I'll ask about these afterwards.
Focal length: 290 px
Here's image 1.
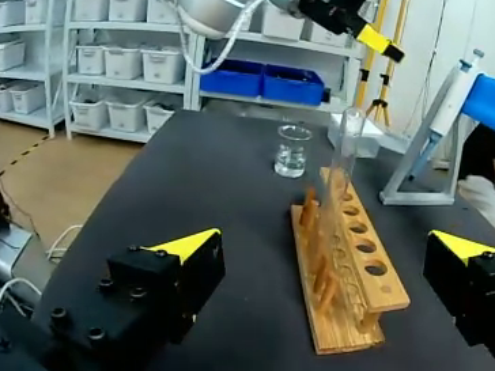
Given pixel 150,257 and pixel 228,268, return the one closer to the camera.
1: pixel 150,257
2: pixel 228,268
1: pixel 150,257
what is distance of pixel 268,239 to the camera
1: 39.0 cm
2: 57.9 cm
1: 39.0 cm
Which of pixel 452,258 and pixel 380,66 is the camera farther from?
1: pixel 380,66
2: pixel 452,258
1: pixel 380,66
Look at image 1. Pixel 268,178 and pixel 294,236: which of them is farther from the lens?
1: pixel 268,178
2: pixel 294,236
1: pixel 268,178
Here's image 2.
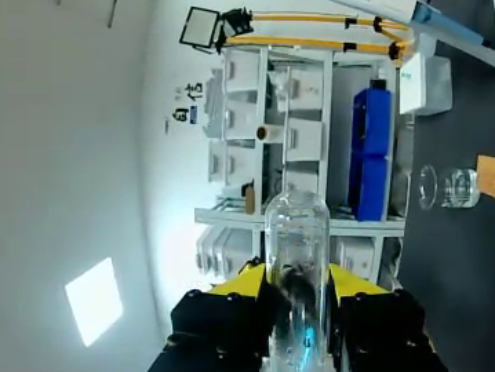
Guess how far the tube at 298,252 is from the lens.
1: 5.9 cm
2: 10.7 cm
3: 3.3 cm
2: 10.7 cm
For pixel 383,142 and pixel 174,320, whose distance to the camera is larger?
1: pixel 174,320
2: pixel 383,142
2: pixel 383,142
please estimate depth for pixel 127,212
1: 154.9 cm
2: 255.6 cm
2: 255.6 cm
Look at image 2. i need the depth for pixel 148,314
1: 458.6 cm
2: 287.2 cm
2: 287.2 cm
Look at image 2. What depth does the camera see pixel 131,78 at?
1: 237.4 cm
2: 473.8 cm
1: 237.4 cm
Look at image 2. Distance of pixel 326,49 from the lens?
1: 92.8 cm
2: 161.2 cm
2: 161.2 cm
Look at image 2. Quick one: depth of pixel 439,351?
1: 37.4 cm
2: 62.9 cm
1: 37.4 cm
